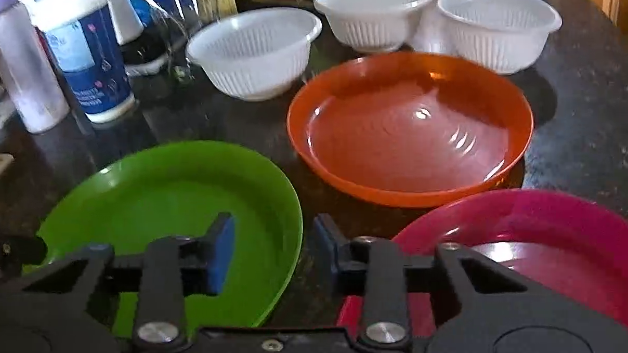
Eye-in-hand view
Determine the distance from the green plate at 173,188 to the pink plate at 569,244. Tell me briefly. They're about 27.6 centimeters apart.
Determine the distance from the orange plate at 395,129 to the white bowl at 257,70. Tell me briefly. They're about 12.8 centimeters apart.
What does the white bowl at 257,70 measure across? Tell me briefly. I'd estimate 10.0 centimeters.
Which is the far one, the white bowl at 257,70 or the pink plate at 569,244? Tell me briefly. The white bowl is farther.
